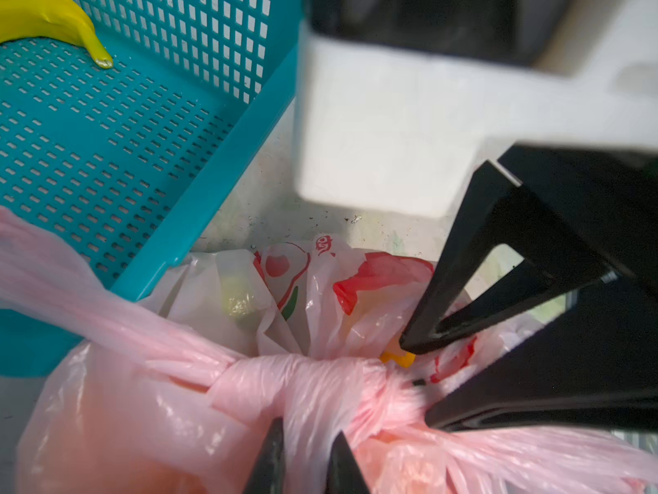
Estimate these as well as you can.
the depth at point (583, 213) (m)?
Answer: 0.072
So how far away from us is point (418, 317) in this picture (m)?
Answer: 0.110
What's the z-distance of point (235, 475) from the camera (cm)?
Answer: 8.1
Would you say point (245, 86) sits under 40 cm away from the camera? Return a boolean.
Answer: True
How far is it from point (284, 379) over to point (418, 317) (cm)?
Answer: 5.6
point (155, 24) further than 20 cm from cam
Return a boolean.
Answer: True
